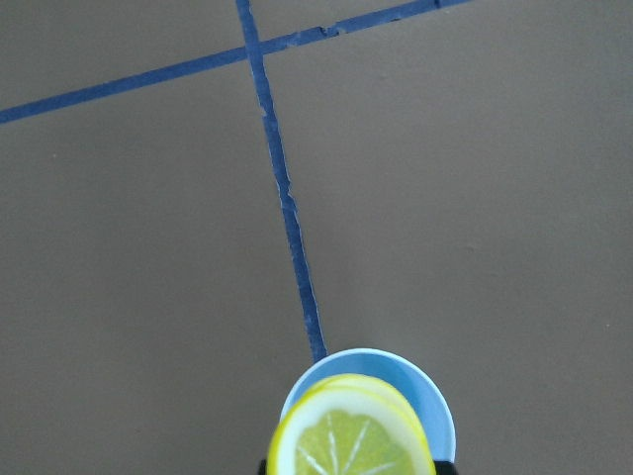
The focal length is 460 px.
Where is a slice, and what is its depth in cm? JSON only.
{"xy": [341, 430], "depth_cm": 12.5}
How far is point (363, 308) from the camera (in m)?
0.289
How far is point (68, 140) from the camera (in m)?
0.317
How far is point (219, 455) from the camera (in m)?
0.286
